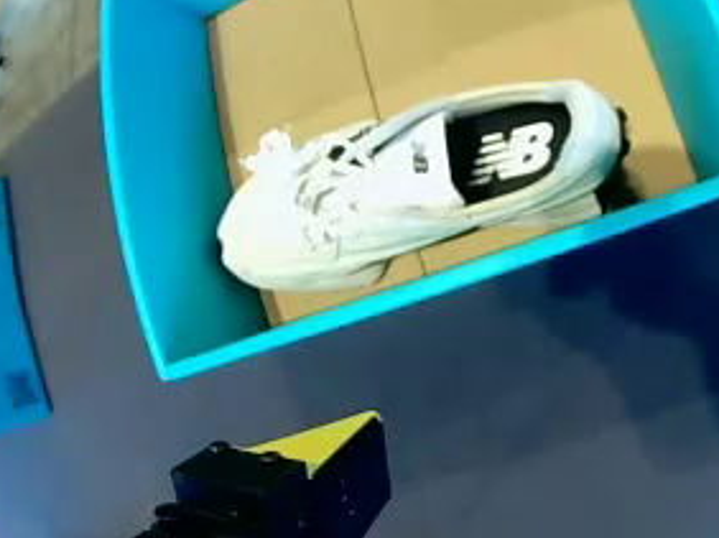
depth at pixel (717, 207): 31.4 cm
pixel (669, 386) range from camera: 33.7 cm
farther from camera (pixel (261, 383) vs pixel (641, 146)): Pixel (261, 383)
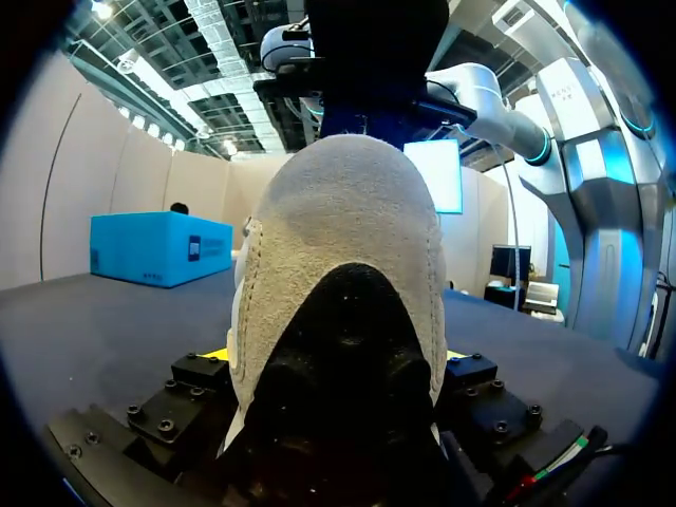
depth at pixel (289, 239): 6.4 cm
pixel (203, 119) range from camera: 413.1 cm
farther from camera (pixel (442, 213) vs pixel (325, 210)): Pixel (442, 213)
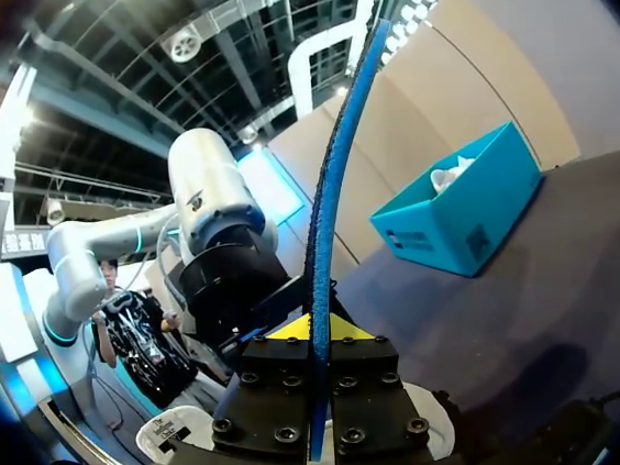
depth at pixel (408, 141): 191.0 cm
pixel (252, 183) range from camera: 183.8 cm
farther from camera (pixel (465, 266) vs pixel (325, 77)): Pixel (325, 77)
